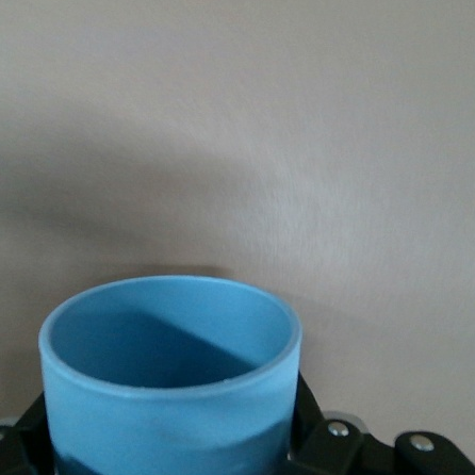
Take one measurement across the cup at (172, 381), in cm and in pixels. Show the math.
Actual span ≈ 6.7 cm
Edges: (44, 381), (296, 381)
Span in pixels = 296 - 44 = 252 px
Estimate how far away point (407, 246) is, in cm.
17.5
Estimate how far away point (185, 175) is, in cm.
17.0
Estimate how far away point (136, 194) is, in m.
0.17
